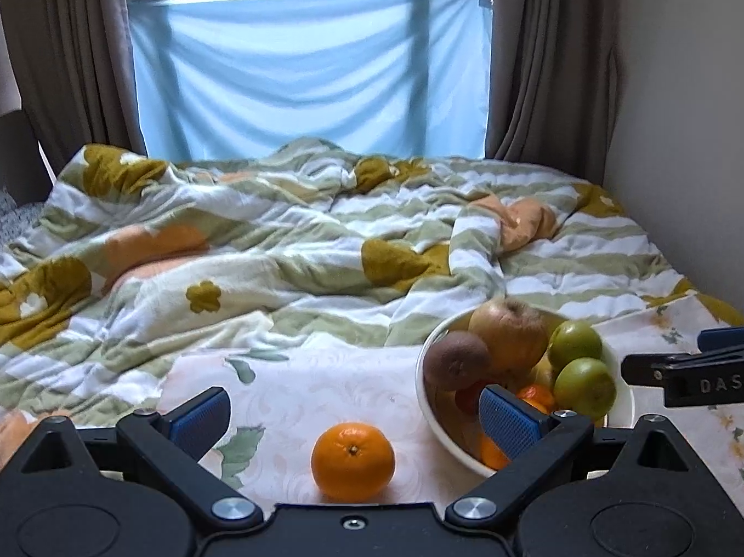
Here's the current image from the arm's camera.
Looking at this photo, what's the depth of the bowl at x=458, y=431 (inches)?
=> About 11.7 inches
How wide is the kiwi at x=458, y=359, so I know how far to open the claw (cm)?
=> About 5.3 centimeters
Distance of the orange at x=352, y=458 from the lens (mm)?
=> About 253 millimeters
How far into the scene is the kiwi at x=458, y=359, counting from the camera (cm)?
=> About 29.0 centimeters
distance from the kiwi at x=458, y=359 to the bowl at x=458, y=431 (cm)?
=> About 5.9 centimeters
